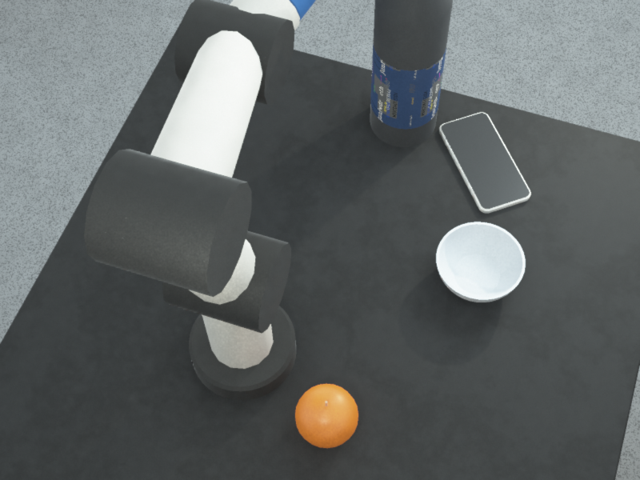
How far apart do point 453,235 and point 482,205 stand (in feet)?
0.251

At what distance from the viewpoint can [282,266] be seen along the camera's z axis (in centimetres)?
99.3

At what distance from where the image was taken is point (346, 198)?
49.99 inches

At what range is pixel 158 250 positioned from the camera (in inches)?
29.30

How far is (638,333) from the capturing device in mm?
1169

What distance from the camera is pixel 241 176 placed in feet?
4.230

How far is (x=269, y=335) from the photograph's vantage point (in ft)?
3.611

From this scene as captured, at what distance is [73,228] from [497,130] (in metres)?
0.564

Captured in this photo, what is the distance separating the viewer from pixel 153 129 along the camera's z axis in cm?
133.0

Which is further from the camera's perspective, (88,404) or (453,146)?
(453,146)

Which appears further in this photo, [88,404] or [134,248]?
[88,404]

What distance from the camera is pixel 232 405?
113.3 cm

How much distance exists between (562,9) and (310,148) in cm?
142.2

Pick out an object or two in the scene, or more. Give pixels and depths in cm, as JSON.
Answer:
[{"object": "bowl", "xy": [480, 262], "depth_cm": 121.5}]

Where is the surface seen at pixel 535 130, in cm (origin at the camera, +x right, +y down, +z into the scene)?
(28.5, -14.4, 131.7)

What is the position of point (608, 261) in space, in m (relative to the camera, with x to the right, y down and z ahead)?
(0.352, 0.026, 1.217)

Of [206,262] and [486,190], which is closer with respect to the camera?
[206,262]

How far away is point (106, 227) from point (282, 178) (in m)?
0.553
